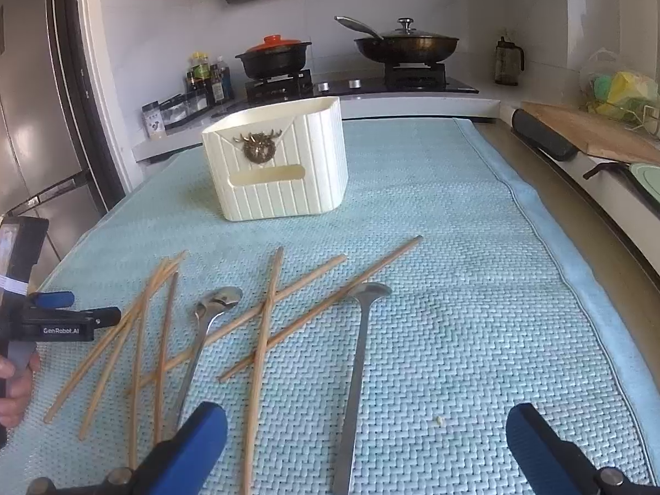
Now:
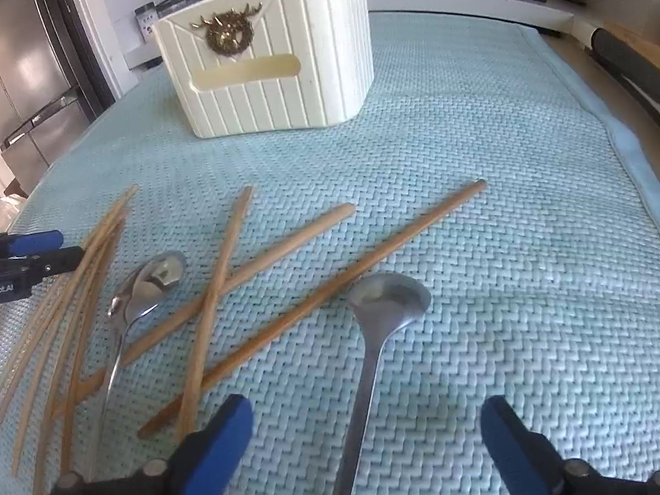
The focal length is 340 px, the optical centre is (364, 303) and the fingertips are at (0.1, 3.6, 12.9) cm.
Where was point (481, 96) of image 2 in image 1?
[421, 185]
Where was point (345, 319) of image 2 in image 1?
[347, 308]
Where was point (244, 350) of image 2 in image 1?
[291, 327]
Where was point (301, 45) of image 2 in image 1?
[305, 158]
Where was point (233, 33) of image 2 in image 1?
[262, 148]
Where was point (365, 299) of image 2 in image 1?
[357, 293]
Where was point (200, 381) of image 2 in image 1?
[265, 343]
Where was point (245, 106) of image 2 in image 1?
[266, 199]
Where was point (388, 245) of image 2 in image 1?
[367, 273]
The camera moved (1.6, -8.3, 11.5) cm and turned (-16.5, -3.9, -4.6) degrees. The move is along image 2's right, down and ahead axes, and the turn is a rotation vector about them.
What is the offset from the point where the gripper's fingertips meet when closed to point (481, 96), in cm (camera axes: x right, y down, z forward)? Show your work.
Same point in image 1: (421, 185)
Lens distortion: too large to triangulate
Depth ≈ 24.6 cm
Right of the camera ≈ 10.3 cm
Down from the camera ≈ -18.3 cm
Offset = (right, down, depth) - fingertips = (10.3, -18.3, 24.6) - (0.1, 3.6, 12.9) = (10.2, -21.9, 11.7) cm
Between the fingers? no
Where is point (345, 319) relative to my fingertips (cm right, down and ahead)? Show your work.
Same point in image 1: (347, 308)
Lens distortion: small
With the camera's turn undone = (347, 308) rotated by (16.5, 3.9, 4.6) degrees = (374, 207)
Disparity in y = 207 - 319 = -112 px
Pixels from centre = 207 - 303 = -96 px
Depth = (focal length * move down - pixels from centre * move ahead) / disparity = (340 * (-8.3) - (-96) * 11.5) / (-112) = (-2822 - (-1104)) / (-112) = -1718 / (-112) = 15.3 cm
Right of the camera = (x - centre x) * depth / focal length = (345 - 364) * 15.3 / 340 = -0.9 cm
Down from the camera = (y - centre y) * depth / focal length = (319 - 303) * 15.3 / 340 = 0.7 cm
Offset = (right, down, depth) - fingertips = (-0.9, 0.7, 15.3) - (0.1, 3.6, 12.9) = (-1.0, -2.9, 2.4) cm
Between the fingers? no
